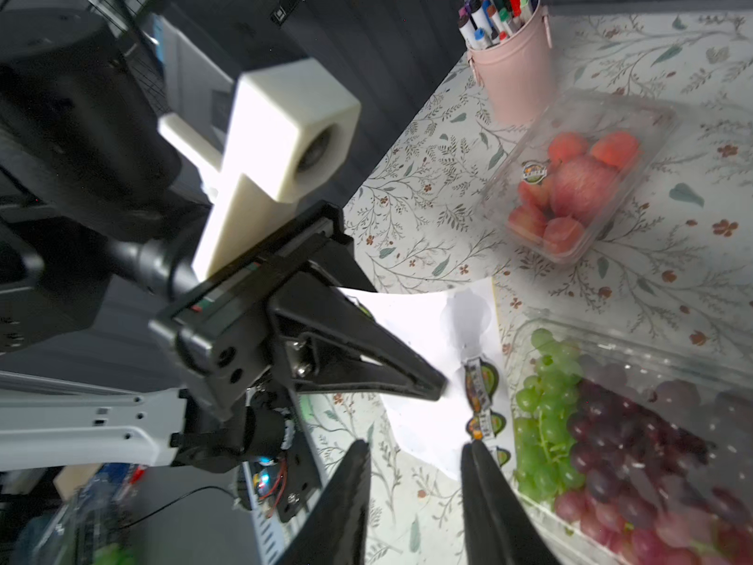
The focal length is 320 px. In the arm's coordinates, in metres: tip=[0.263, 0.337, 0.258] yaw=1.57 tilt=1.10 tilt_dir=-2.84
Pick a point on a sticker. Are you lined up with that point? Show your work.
Sticker: pixel (533, 167)
Going straight down, the gripper lands at: (553, 478)
Gap right in the image ≈ 0.040 m (as if seen from straight overhead; perspective puts the point's pixel left of the landing spot)
Gap up in the image ≈ 0.261 m
Image right, in the arm's axes = (cos(yaw), sin(yaw)) = (cos(1.57), sin(1.57)) = (0.001, 1.000)
Image up, in the arm's axes = (-sin(yaw), cos(yaw)) = (-1.000, 0.001)
Move = gap right × image right + gap up × image up = 0.040 × (0.001, 1.000) + 0.261 × (-1.000, 0.001) = (-0.261, 0.040) m
New position = tip + move = (0.263, 0.337) + (-0.261, 0.040) = (0.002, 0.377) m
Length of the move = √((-0.261)² + 0.040²) = 0.264 m
Lined up (within 0.02 m)? 0.264 ≥ 0.02, so no
